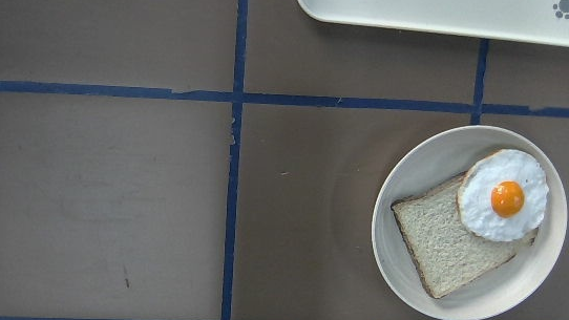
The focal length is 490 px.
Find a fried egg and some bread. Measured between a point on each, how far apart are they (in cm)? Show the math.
Fried egg: pixel (502, 194), depth ≈ 45.7 cm
Bread: pixel (448, 254), depth ≈ 48.8 cm
Difference across the image ≈ 7.2 cm
Depth difference = 48.8 - 45.7 = 3.1 cm
Distance = √(difference across the image² + depth difference²) = √(7.2² + 3.1²) = 7.8 cm
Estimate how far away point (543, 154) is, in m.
0.463
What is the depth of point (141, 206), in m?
0.489
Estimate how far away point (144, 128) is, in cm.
47.2
